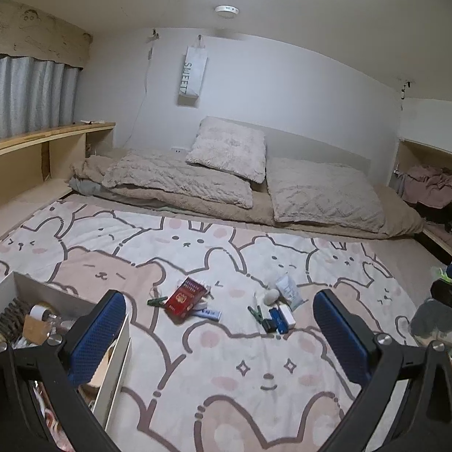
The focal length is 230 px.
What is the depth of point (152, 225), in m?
0.796
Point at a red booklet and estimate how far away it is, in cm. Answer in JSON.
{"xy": [190, 292], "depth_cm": 47.3}
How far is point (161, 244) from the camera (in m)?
0.709
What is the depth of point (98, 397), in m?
0.178
